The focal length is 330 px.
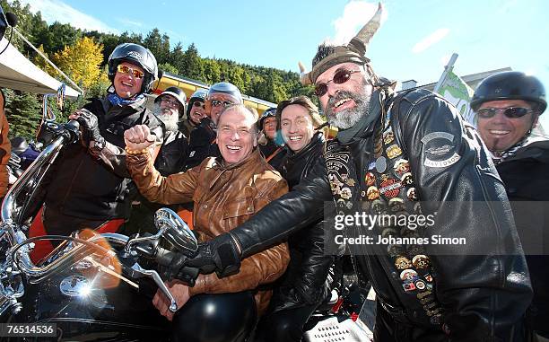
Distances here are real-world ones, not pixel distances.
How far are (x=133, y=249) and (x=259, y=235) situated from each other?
0.61m

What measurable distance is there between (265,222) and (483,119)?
7.74 feet

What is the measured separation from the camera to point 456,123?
3.98 ft

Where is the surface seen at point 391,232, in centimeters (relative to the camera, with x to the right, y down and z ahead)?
(51, 27, 143)

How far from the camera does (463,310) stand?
1036 mm

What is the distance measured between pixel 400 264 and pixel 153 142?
5.53 ft

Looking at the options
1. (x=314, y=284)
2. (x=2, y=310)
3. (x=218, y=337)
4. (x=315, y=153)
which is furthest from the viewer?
(x=315, y=153)

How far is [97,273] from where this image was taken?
54.8 inches

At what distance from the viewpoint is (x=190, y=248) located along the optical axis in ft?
4.47

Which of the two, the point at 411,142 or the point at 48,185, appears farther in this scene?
the point at 48,185

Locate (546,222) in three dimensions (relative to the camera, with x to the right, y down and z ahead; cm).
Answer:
(176, 33, 212)

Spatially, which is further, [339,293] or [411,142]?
[339,293]

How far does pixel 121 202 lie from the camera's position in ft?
10.2

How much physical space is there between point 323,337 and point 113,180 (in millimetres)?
2205

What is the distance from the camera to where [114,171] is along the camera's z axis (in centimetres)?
262

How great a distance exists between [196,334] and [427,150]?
122 cm

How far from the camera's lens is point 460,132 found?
119 cm

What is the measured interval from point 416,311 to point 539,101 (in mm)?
2428

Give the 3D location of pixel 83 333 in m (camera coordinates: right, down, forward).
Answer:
(-0.73, 0.62, 1.24)

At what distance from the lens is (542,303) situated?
208cm

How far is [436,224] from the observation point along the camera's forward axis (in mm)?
1154

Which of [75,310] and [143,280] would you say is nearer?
[75,310]

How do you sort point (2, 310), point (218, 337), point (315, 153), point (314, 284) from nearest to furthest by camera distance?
point (2, 310), point (218, 337), point (314, 284), point (315, 153)
